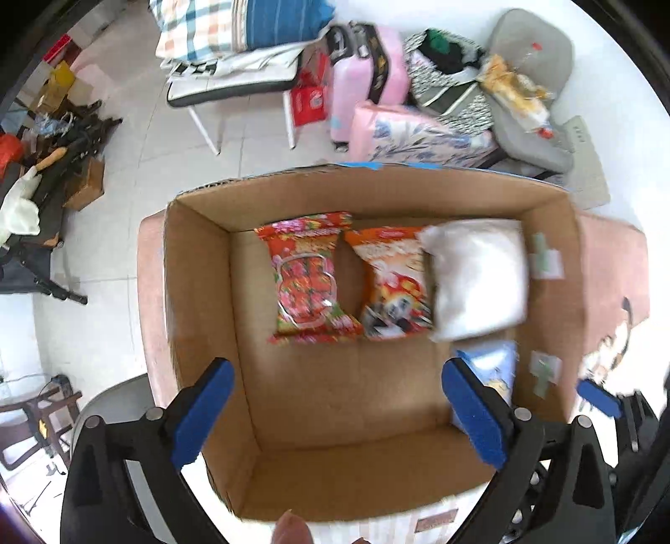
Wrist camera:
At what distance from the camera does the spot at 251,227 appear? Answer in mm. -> About 232 millimeters.
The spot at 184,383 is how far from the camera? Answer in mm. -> About 138 millimeters.
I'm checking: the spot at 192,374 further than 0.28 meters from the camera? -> No.
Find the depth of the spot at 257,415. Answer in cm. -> About 24.5 centimeters.
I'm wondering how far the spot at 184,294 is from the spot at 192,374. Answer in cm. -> About 5.6 centimeters.
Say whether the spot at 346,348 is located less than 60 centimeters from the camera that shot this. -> Yes.
